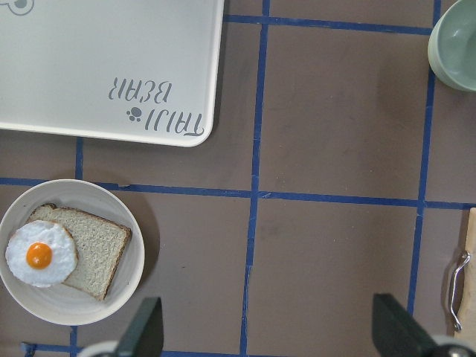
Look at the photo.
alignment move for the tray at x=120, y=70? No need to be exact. Left by 18 cm / up by 18 cm.
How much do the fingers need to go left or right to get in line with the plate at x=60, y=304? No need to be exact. Left by 26 cm.
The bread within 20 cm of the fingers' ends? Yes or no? No.
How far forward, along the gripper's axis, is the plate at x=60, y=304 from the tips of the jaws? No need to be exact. Approximately 31 cm.
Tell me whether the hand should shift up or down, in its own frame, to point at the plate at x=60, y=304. Down.
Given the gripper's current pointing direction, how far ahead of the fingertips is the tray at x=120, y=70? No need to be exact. Approximately 33 cm.
